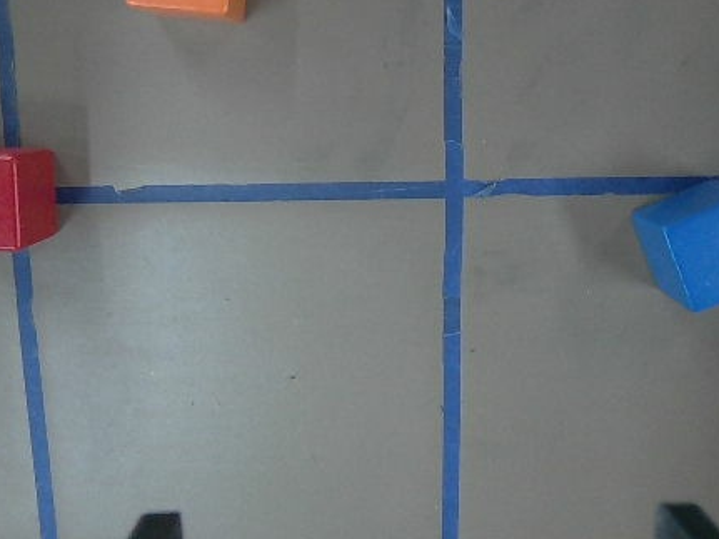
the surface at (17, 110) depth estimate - 42.5 cm
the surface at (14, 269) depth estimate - 44.5 cm
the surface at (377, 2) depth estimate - 40.8 cm
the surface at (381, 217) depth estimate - 43.4 cm
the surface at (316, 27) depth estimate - 41.2 cm
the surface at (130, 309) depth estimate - 44.8 cm
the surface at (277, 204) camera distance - 43.3 cm
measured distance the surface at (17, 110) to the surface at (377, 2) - 20.6 cm
